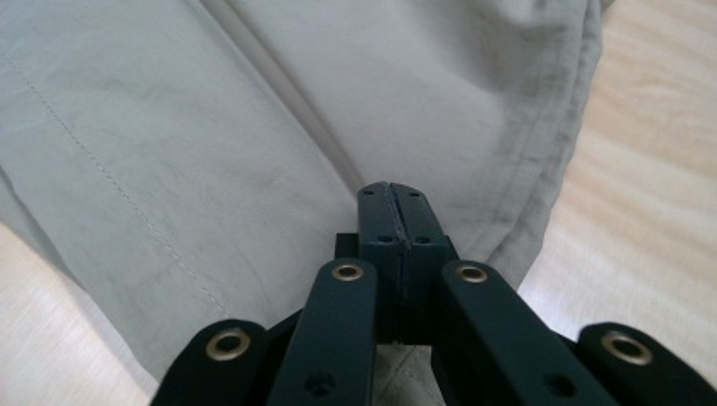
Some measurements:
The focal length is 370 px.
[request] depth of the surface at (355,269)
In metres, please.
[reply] It's roughly 0.067 metres from the lens.
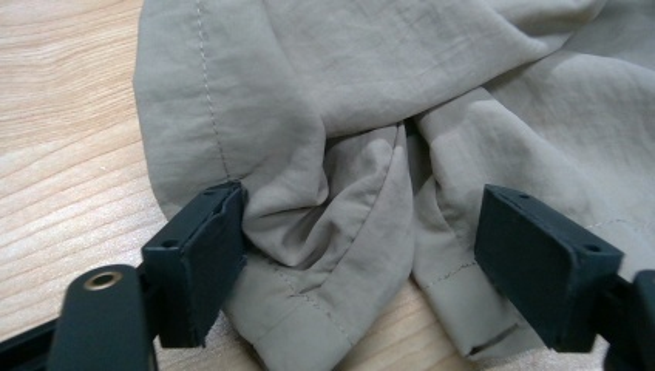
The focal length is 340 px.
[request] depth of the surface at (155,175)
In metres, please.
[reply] It's roughly 0.085 metres from the lens.
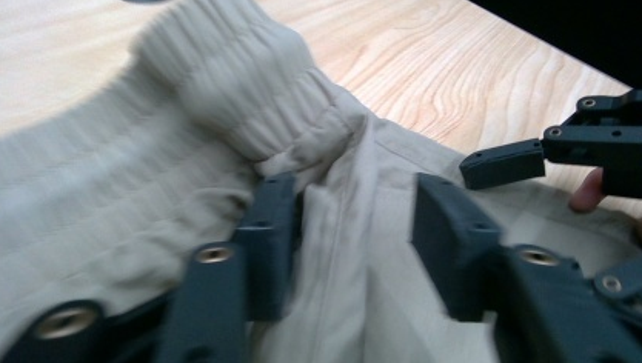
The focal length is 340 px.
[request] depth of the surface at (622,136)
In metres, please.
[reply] It's roughly 0.150 metres from the lens.
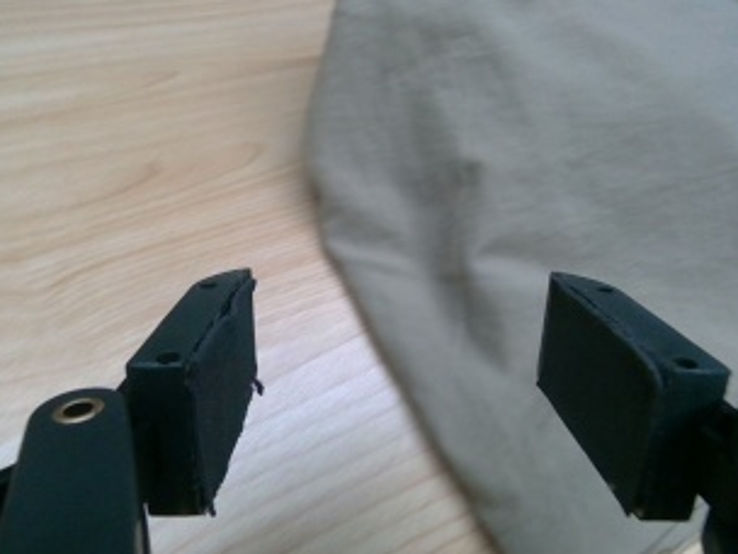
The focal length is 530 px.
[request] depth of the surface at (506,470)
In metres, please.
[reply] It's roughly 0.149 metres from the lens.
